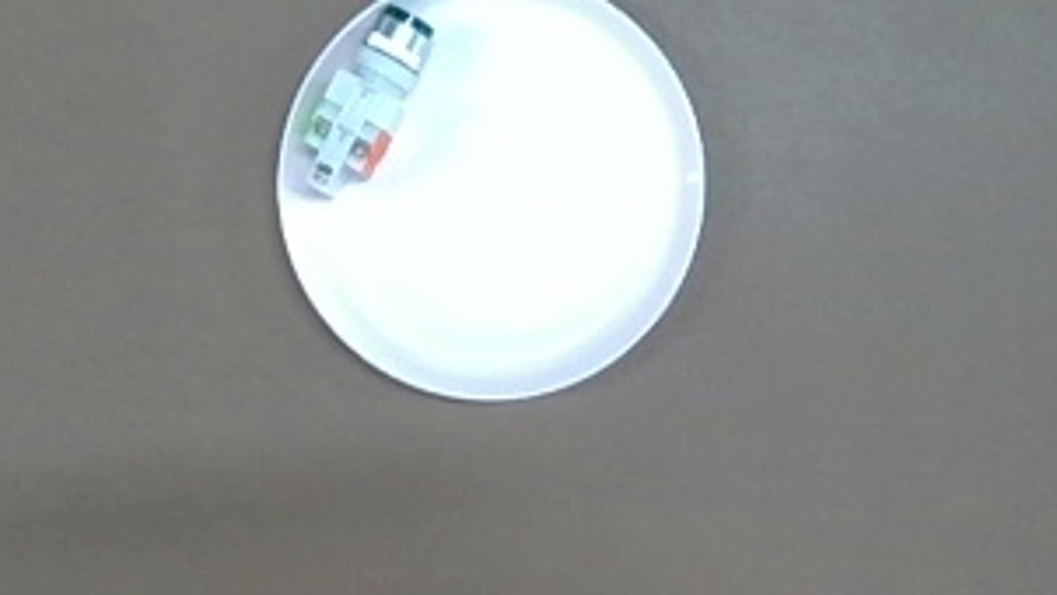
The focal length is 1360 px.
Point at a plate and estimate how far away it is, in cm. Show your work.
Position in the image: (516, 243)
Edge pixels: (278, 185), (701, 185)
Span in the image = 701 − 278 = 423 px
Real span ≈ 18.4 cm
Depth = focal length × real span ÷ span in the image = 1360 × 18.4 ÷ 423 = 59.2 cm
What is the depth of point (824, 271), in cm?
60.1
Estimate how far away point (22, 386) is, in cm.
61.8
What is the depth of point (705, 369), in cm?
60.8
